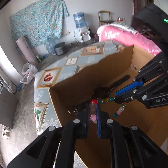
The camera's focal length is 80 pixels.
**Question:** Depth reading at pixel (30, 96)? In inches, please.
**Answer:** 39.1 inches

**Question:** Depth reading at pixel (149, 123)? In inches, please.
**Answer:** 5.7 inches

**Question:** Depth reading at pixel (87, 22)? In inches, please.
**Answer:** 59.6 inches

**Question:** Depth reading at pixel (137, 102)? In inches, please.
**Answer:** 7.7 inches

